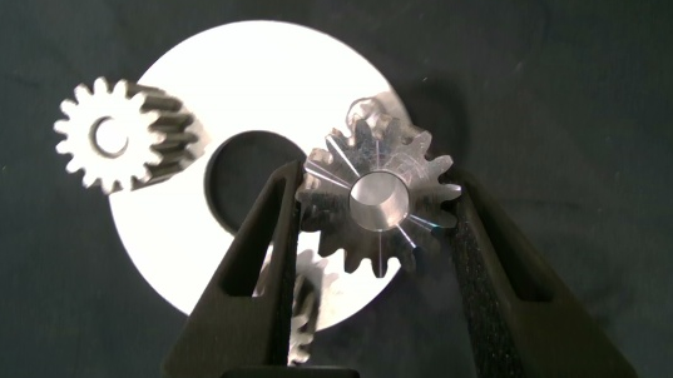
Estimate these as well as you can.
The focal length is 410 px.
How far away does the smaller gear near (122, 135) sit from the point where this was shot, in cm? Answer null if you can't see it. Approx. 14.9 centimeters.
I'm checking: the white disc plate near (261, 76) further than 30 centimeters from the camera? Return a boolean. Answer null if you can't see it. False
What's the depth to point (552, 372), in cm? Approx. 6.5 centimeters.
